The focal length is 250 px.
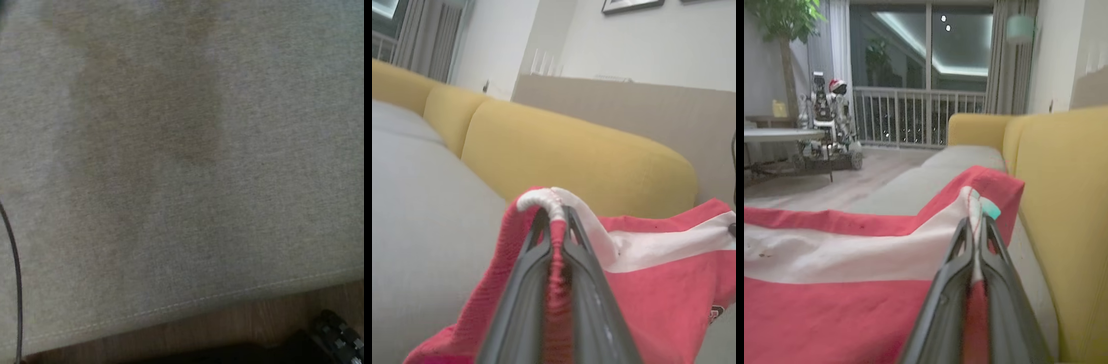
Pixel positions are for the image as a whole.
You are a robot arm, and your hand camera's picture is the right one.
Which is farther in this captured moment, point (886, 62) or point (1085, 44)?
point (886, 62)

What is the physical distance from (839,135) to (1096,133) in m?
2.843

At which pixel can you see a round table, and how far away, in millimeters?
[761, 136], 1930 millimeters

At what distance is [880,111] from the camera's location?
4098 millimetres

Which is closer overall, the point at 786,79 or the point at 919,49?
the point at 786,79

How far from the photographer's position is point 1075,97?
1.441m

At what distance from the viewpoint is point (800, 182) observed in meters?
2.496

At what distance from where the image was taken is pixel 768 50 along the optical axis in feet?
10.596

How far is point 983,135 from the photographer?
2.624 meters

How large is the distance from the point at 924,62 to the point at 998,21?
3.820ft

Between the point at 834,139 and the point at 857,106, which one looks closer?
the point at 834,139

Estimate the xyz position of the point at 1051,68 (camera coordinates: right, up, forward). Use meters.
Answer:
(1.056, 0.973, 2.023)

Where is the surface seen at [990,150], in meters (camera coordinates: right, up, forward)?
(0.605, 0.297, 2.297)

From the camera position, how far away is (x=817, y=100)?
278.4cm

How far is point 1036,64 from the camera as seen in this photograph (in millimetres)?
2731

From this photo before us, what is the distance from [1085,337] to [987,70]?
3.785 m

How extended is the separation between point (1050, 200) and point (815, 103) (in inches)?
106.73

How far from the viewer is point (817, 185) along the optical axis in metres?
2.400

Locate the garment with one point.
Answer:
(776, 298)
